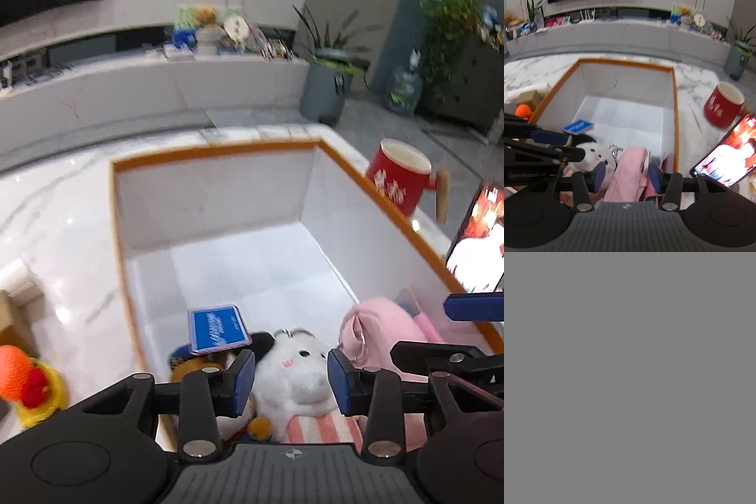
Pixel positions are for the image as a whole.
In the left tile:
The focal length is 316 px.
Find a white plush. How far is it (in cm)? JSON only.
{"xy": [296, 375], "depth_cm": 19.2}
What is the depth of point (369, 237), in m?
0.298
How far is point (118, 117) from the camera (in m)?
1.285
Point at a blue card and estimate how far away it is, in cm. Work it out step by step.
Position in the image: (218, 329)
Opposite edges: (190, 333), (243, 324)
Size in the image = sqrt((243 - 190)**2 + (333 - 324)**2) = 54 px
Actual size ~ 3.9 cm
Distance from the camera = focal length * actual size / size in the image = 316 * 3.9 / 54 = 22.8 cm
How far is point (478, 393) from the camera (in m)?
0.076
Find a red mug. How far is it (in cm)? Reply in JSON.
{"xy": [401, 177], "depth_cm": 39.8}
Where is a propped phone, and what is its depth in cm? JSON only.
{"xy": [490, 240], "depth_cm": 28.0}
